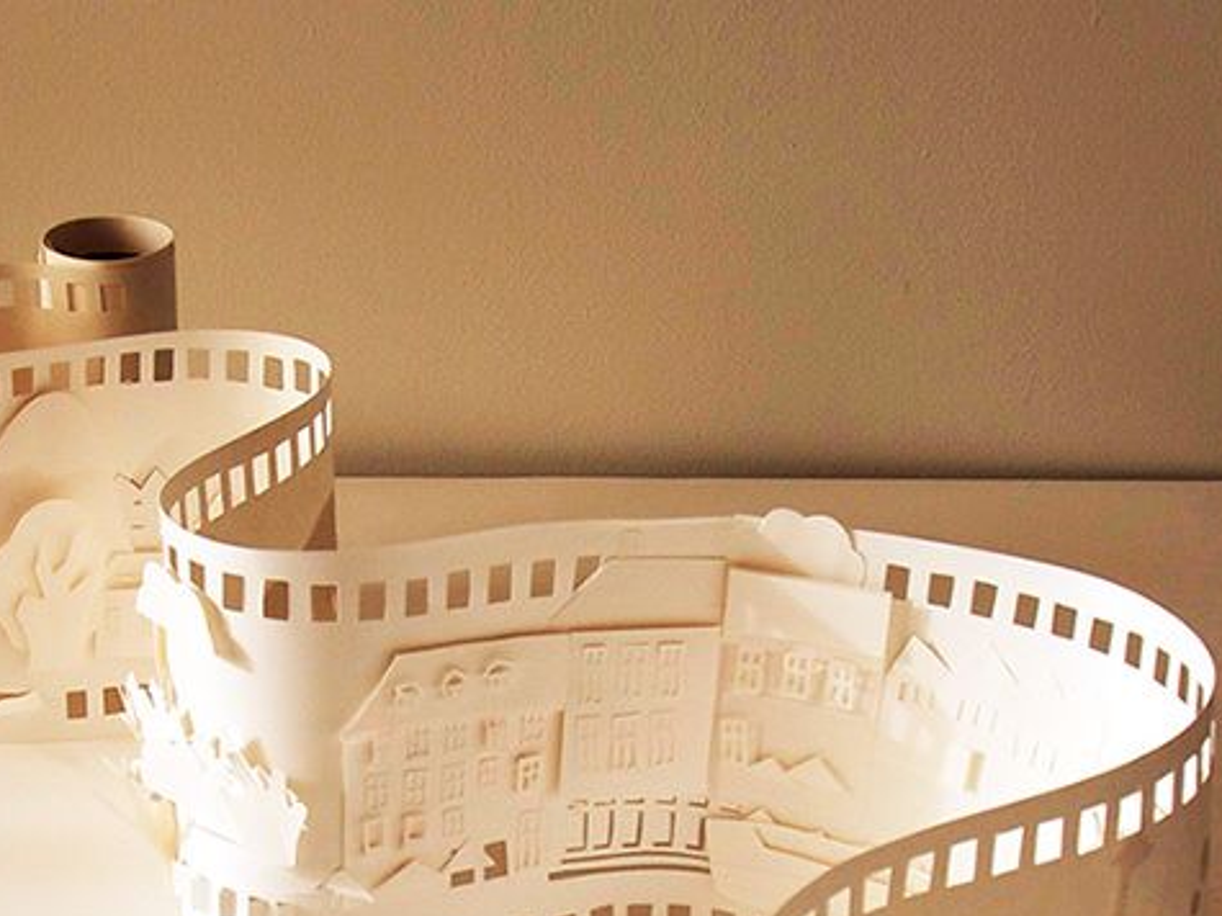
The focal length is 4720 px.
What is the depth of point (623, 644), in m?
2.296
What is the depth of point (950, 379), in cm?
290.5
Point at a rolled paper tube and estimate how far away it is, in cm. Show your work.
Position in the image: (122, 263)
Endpoints: (57, 222), (173, 304)
Apparent size = √((173 − 57)² + (304 − 222)²) = 142 px
True size ≈ 8.0 cm
Distance from the camera = focal length × true size ÷ apparent size = 4720 × 8.0 ÷ 142 = 265.9 cm
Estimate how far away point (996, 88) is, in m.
2.822
